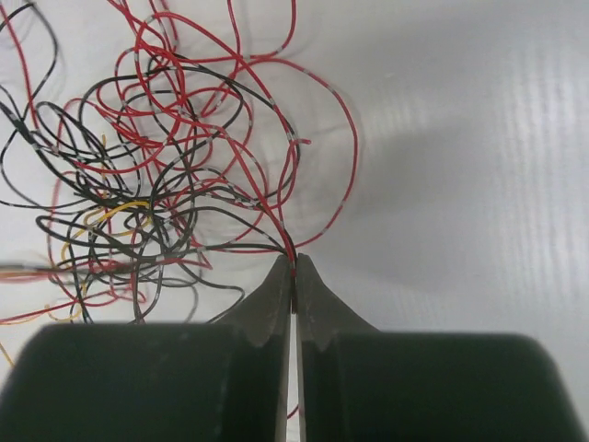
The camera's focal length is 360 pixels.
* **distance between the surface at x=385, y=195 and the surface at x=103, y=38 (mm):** 178
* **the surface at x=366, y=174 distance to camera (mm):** 169
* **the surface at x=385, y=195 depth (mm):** 168
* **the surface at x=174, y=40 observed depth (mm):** 188
